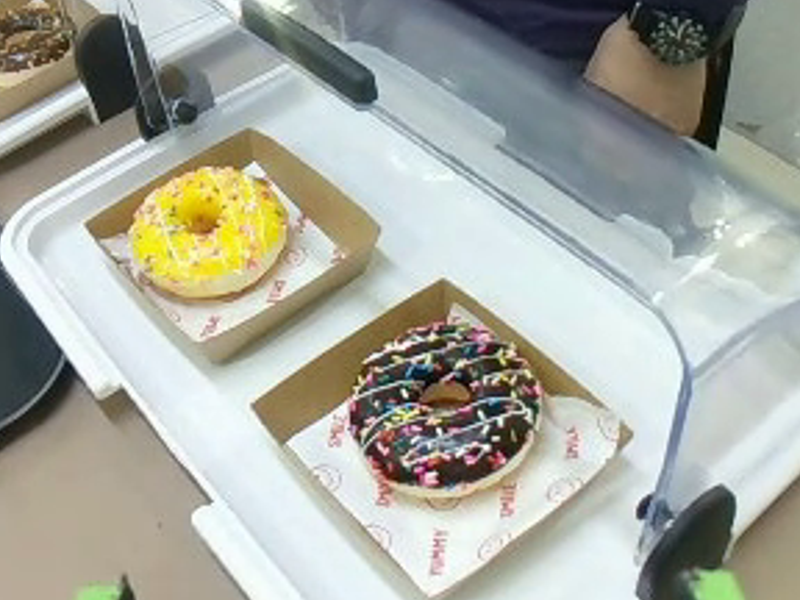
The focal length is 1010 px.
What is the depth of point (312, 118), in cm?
66.5
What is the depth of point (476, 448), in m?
0.45
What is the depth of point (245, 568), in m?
0.44
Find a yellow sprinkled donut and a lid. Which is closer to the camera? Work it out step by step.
Yellow sprinkled donut: pixel (209, 229), depth ≈ 58.2 cm
Lid: pixel (740, 276), depth ≈ 33.4 cm
Comparison: 33.4 < 58.2
Closer to the camera: lid
